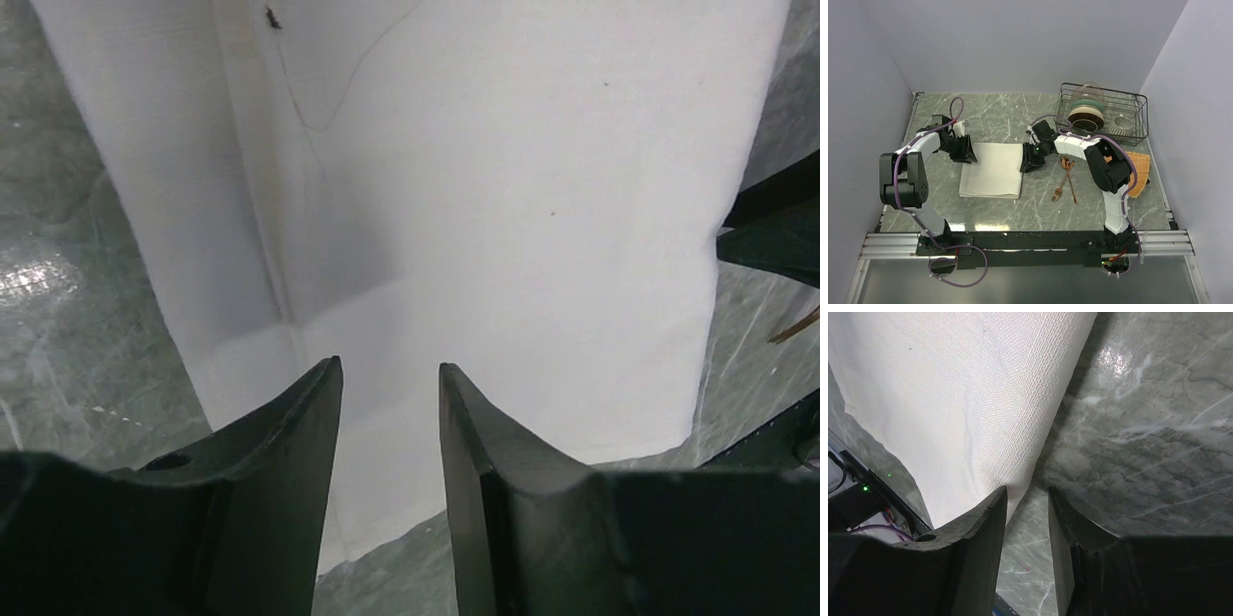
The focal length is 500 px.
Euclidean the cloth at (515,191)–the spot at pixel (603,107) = 2.0 inches
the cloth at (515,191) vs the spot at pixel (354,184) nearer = the spot at pixel (354,184)
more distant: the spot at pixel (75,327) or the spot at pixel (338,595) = the spot at pixel (338,595)
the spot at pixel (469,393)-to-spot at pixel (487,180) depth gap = 2.9 inches
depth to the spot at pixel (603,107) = 7.8 inches
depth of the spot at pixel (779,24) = 8.9 inches
